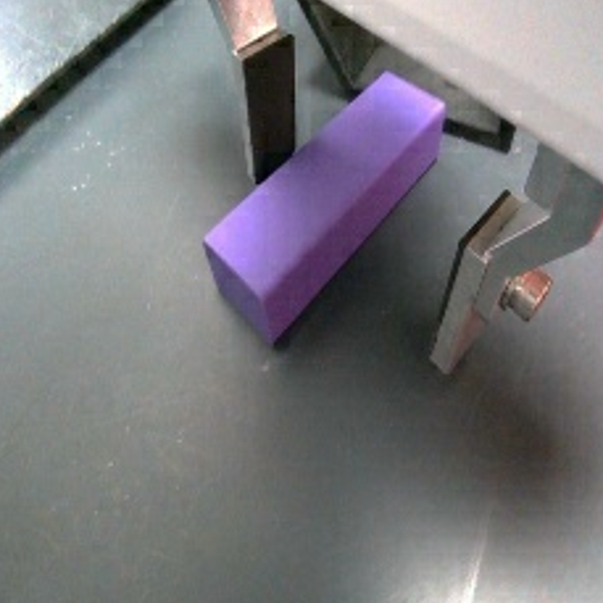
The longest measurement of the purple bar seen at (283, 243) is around 10.2 cm.
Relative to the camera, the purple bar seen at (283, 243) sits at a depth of 13.6 cm.
